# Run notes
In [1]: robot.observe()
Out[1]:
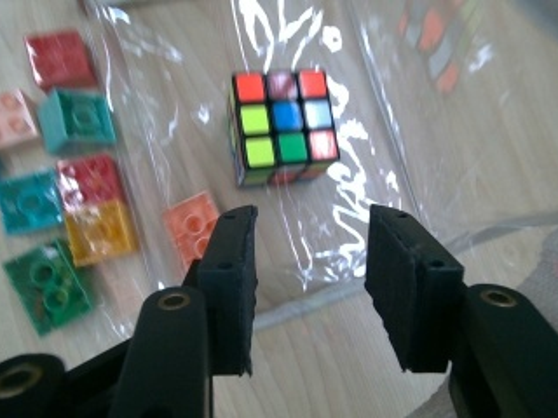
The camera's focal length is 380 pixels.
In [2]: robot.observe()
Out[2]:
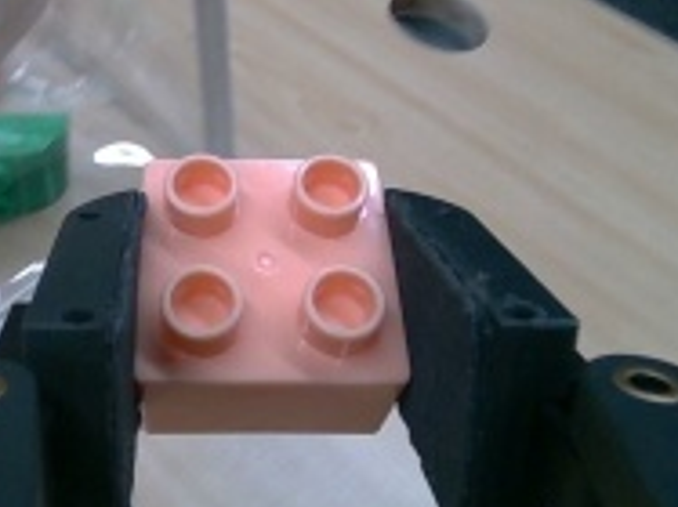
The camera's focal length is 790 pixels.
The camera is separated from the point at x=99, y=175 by 28 centimetres.
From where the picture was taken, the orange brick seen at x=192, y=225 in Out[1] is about 23 centimetres away.
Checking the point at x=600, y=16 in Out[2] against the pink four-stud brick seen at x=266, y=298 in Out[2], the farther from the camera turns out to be the point at x=600, y=16 in Out[2].
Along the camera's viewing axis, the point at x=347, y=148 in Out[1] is 28 centimetres out.
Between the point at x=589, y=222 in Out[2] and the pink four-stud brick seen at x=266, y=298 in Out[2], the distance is 27 centimetres.
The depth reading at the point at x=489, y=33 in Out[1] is 31 centimetres.
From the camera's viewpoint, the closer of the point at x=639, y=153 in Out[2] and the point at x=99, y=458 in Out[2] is the point at x=99, y=458 in Out[2].
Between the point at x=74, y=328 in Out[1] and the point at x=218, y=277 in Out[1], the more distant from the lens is the point at x=74, y=328 in Out[1].
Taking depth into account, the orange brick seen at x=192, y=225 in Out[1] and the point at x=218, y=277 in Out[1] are 17 centimetres apart.
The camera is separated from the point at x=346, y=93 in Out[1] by 28 centimetres.
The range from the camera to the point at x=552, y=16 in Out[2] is 42 centimetres.
